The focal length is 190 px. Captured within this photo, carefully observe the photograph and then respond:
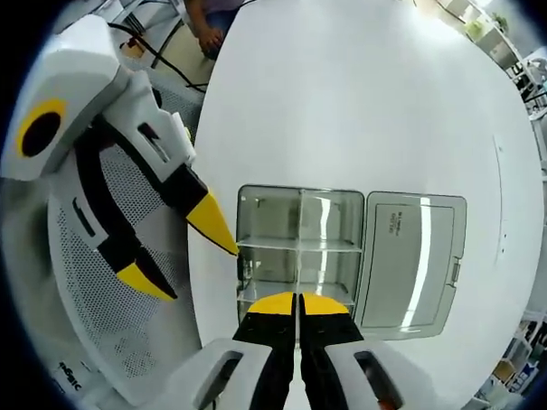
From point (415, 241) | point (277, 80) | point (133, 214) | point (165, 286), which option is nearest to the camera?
point (165, 286)

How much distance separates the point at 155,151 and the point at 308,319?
0.112m

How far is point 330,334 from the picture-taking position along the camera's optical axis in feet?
0.196

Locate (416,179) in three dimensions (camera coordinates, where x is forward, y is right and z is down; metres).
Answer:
(0.199, 0.187, -0.035)

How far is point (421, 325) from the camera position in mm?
134

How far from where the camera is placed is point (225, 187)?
0.726 ft

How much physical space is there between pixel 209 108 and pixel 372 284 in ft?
0.963

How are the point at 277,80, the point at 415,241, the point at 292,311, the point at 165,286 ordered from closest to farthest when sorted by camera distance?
the point at 292,311
the point at 165,286
the point at 415,241
the point at 277,80

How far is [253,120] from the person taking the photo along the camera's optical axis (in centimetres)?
22.1

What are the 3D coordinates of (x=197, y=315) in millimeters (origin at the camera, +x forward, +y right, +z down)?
(221, -111, 155)

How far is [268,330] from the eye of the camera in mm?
67

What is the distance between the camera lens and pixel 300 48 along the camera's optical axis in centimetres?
21.8

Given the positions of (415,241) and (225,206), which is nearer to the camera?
(415,241)

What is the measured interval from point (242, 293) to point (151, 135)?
15.4 centimetres

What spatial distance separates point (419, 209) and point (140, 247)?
9.66 inches

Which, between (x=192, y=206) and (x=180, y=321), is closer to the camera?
(x=192, y=206)

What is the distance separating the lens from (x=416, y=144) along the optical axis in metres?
0.199

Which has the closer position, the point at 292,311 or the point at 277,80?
the point at 292,311

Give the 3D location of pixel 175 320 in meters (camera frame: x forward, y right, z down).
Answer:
(0.217, -0.149, 0.168)

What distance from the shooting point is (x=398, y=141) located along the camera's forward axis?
20.2 cm

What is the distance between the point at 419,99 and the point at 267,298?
335mm

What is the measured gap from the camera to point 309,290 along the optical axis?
0.206 metres

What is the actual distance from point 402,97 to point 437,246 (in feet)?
0.712
